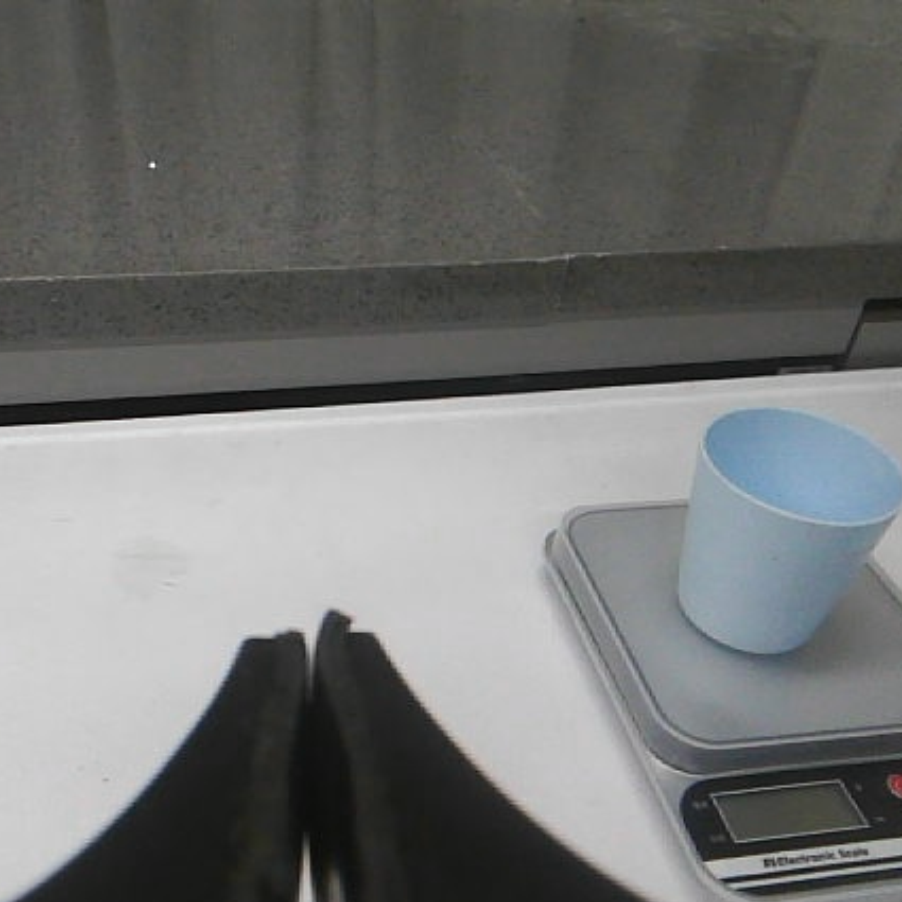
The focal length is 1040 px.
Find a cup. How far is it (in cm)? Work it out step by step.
Location: (799, 493)
Edges: (717, 640), (827, 420)
Size in pixels = sqrt((827 - 717)^2 + (640 - 420)^2) = 246 px
Real size ≈ 10.1 cm
Depth = focal length * real size / size in pixels = 1040 * 10.1 / 246 = 42.7 cm
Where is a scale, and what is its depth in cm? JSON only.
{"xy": [818, 769], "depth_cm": 41.1}
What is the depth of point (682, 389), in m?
0.674
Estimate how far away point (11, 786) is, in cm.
41.6
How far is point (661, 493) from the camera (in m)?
0.584
